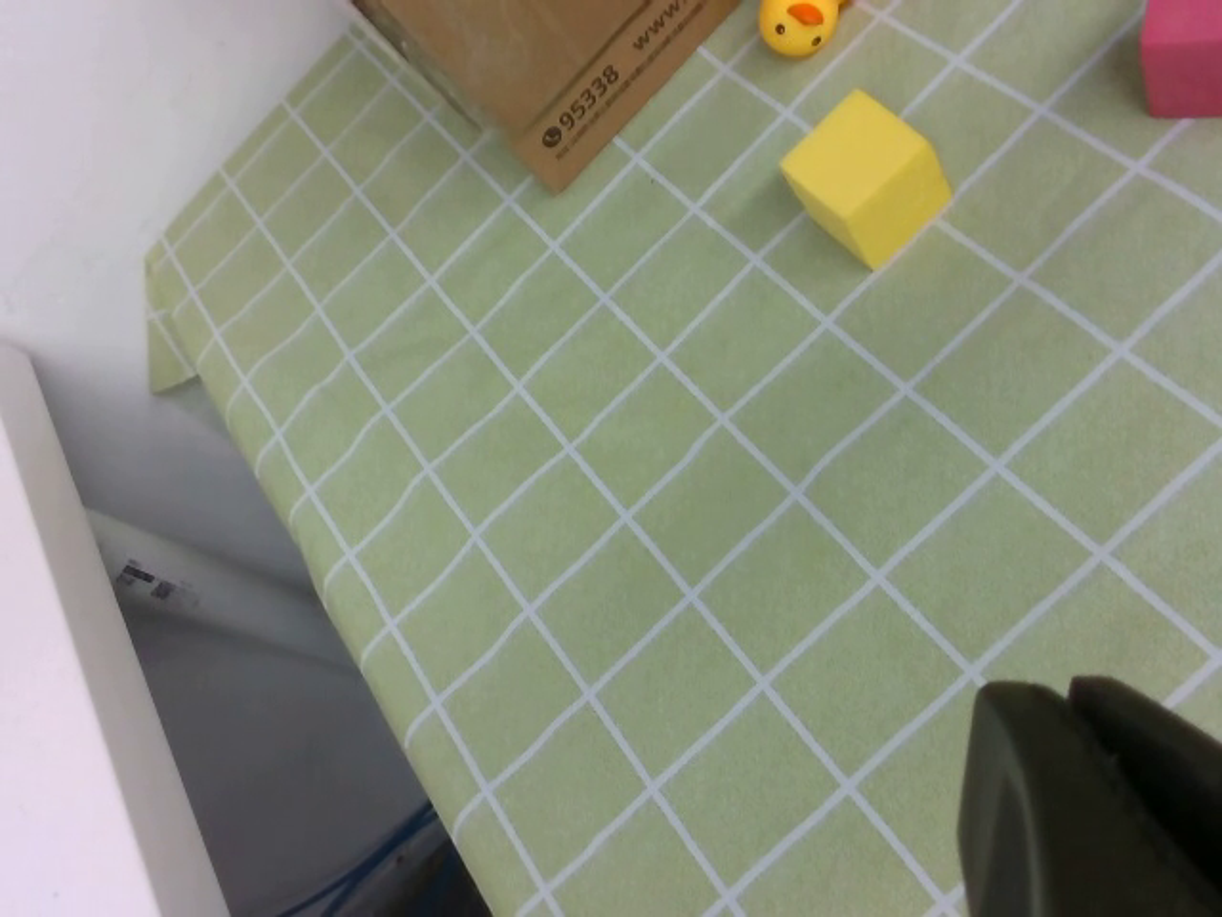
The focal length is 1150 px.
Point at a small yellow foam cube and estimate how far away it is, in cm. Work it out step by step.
Location: (867, 176)
Endpoints: (817, 126), (919, 228)
Size in pixels = √((919 - 817)² + (228 - 126)²) = 144 px
Actual size ≈ 4.9 cm
Distance from the camera = focal length · actual size / size in pixels = 1150 · 4.9 / 144 = 39.1 cm
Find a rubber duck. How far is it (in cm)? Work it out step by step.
Location: (795, 29)
Endpoints: (760, 28), (835, 28)
Size in pixels = 835 - 760 = 75 px
Actual size ≈ 2.8 cm
Distance from the camera = focal length · actual size / size in pixels = 1150 · 2.8 / 75 = 42.9 cm
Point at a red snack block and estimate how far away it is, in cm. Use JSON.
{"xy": [1180, 33], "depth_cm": 33.6}
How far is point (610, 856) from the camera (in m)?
0.371
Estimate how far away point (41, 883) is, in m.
0.452
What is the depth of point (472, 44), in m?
0.416
